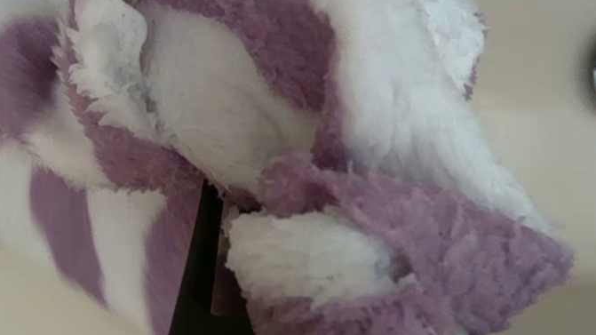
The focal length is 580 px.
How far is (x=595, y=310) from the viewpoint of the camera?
41.6cm

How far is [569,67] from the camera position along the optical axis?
0.438 meters

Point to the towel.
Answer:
(279, 106)

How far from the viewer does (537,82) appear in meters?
0.429

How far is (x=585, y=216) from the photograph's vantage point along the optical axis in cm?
45.2

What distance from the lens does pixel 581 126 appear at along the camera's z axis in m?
0.446

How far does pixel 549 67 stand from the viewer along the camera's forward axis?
43.2 cm
